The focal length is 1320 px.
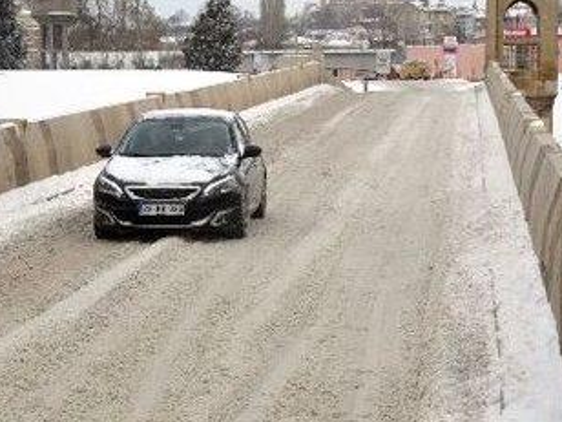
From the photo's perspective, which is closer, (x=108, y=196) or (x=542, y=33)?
(x=108, y=196)

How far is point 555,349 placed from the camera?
9286mm

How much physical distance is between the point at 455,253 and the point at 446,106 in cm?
2905

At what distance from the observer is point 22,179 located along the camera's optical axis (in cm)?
1965

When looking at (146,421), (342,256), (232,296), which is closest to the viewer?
(146,421)

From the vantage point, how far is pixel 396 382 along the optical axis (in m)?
8.90

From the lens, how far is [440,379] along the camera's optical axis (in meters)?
8.94

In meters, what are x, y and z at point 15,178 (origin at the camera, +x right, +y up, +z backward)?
(-3.89, 0.48, -19.36)

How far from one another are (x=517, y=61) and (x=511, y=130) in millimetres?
47681

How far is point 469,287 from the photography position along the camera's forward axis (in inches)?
481

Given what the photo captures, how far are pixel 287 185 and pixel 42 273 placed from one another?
334 inches

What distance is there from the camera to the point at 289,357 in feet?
31.4

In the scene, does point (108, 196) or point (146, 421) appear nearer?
point (146, 421)

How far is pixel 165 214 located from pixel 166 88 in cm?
4132

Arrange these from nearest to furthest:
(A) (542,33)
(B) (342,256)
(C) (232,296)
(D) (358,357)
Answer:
(D) (358,357)
(C) (232,296)
(B) (342,256)
(A) (542,33)

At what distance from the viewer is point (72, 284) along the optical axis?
40.3ft

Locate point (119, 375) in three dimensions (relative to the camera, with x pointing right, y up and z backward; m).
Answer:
(-1.08, -1.10, -8.93)

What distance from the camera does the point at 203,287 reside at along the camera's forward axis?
39.9 feet

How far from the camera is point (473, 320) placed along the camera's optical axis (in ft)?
35.3

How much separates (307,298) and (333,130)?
2069 cm

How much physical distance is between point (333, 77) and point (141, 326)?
171 feet

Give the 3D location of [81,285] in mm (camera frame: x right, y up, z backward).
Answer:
(-1836, -686, -12176)

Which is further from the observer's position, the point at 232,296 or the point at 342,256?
the point at 342,256
